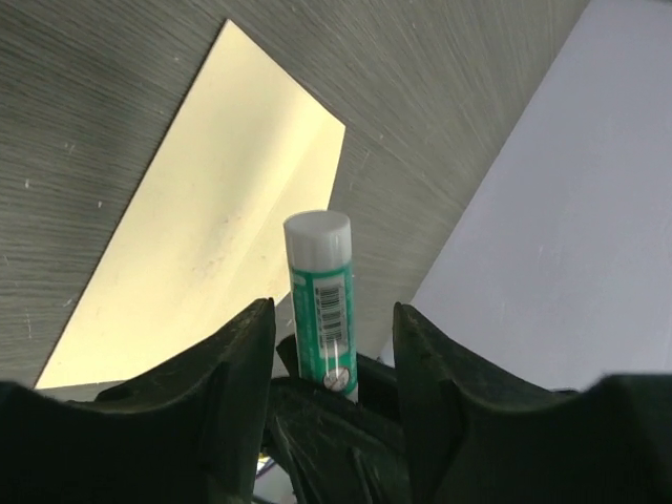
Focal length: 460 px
Operator question: is the envelope seen at (242, 170) on the right of the gripper?
(A) Yes
(B) No
-> B
How far past the fingertips, in the pointing direction, is the envelope seen at (242, 170)?
(A) 13.7 cm
(B) 21.8 cm
(C) 5.5 cm
(D) 8.6 cm
-> A
In 3D, how far are the fingertips from the glue stick seen at (315, 230)?
(A) 6.4 cm
(B) 1.4 cm
(C) 3.9 cm
(D) 2.4 cm
-> C
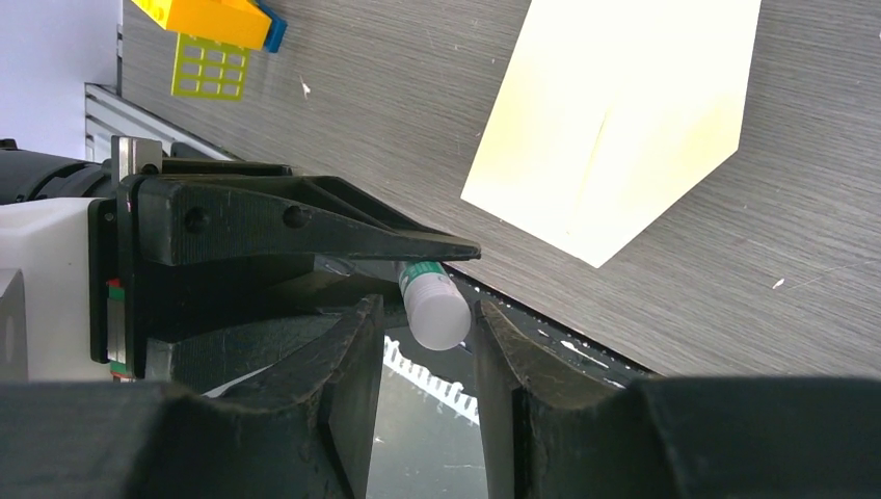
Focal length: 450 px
In 3D, how far are the fingertips from the small white cylinder seen at (438, 311)?
-> 0.7 cm.
